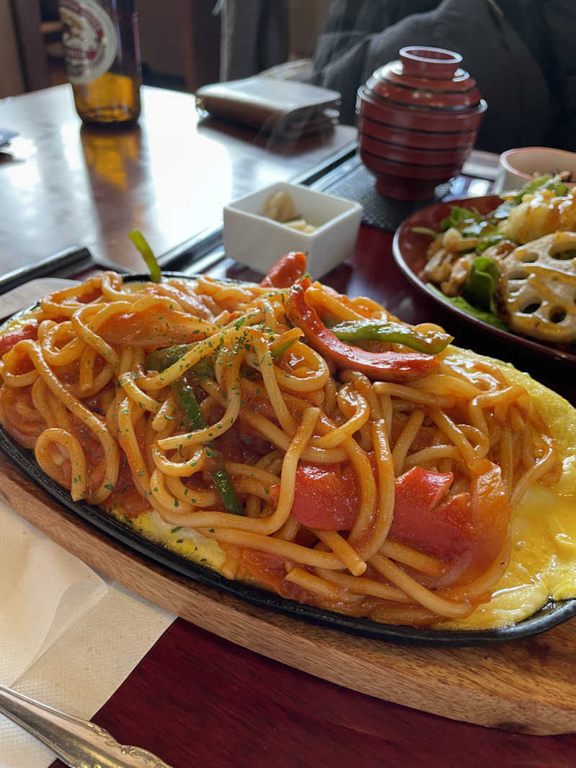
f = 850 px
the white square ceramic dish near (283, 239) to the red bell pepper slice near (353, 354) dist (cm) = 19.3
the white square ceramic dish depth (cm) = 59.6
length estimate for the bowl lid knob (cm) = 4.6
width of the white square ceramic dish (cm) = 7.0
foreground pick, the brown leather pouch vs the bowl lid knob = bowl lid knob
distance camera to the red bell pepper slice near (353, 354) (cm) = 42.8
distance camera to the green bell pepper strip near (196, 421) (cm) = 40.8
